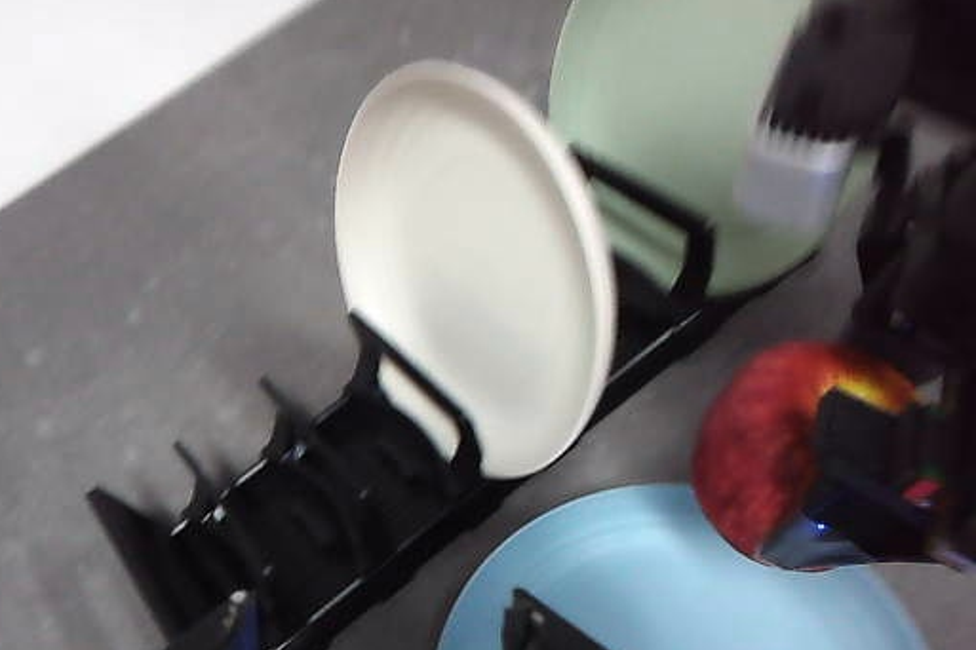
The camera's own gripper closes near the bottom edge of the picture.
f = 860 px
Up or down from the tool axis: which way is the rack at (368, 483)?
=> Down.
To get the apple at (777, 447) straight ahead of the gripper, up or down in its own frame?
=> Down.
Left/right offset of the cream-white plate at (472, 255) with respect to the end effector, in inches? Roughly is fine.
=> 2 in to the right.
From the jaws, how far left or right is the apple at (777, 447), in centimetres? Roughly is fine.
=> 14 cm to the right.
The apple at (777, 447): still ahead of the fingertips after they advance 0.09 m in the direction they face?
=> Yes.
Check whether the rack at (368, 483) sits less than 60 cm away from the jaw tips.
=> Yes.
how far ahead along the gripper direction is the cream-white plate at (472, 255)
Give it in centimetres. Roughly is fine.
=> About 33 cm.
